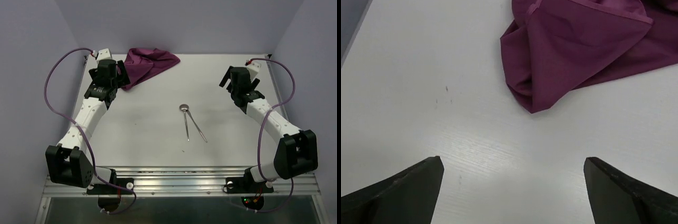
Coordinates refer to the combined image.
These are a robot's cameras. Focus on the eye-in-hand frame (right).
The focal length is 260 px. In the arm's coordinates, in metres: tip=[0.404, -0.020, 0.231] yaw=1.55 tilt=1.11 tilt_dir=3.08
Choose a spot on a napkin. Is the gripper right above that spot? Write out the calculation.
Napkin: pixel (608, 29)
Spot straight below the gripper: (504, 179)
Offset right in the picture ≈ 0.152 m
Offset up in the picture ≈ 0.221 m
Picture right, in the arm's axes = (cos(yaw), sin(yaw)) = (cos(1.55), sin(1.55)) = (0.021, 1.000)
Picture up, in the arm's axes = (-sin(yaw), cos(yaw)) = (-1.000, 0.021)
Move = offset right × picture right + offset up × picture up = 0.152 × (0.021, 1.000) + 0.221 × (-1.000, 0.021) = (-0.218, 0.157) m
New position = tip + move = (0.404, -0.020) + (-0.218, 0.157) = (0.186, 0.137) m
Length of the move = √((-0.218)² + 0.157²) = 0.269 m
Lined up (within 0.02 m)? 0.269 ≥ 0.02, so no
